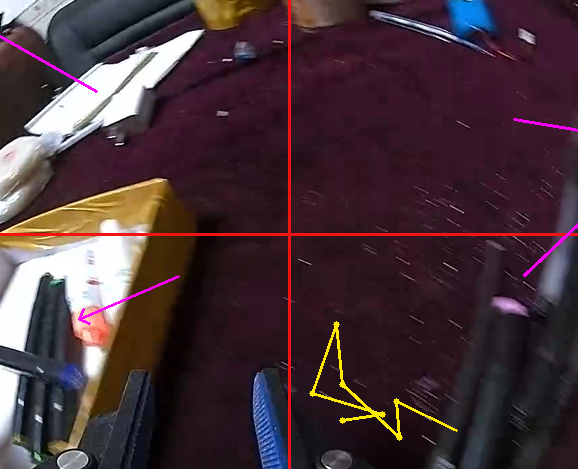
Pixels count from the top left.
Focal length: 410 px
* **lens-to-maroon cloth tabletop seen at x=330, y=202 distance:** 24.5 cm
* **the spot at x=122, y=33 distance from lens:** 137.0 cm
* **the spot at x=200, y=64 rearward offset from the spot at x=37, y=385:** 25.3 cm
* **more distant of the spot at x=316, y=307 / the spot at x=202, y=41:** the spot at x=202, y=41
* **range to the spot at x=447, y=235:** 20.2 cm
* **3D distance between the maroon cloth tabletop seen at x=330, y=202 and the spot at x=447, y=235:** 7.4 cm
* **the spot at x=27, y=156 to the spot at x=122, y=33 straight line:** 121.0 cm
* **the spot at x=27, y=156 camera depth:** 42.4 cm
